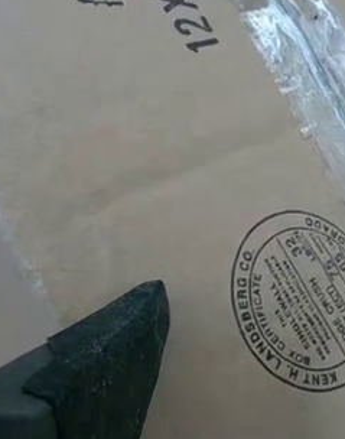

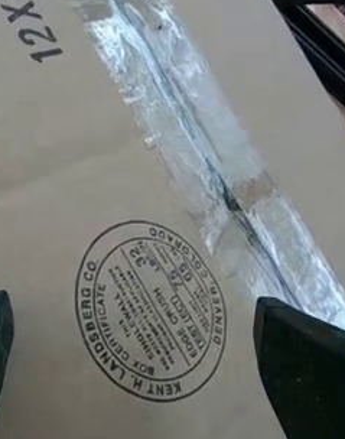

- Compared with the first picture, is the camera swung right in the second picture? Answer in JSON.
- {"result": "yes"}
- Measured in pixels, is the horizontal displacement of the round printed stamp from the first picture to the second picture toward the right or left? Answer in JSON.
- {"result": "left"}
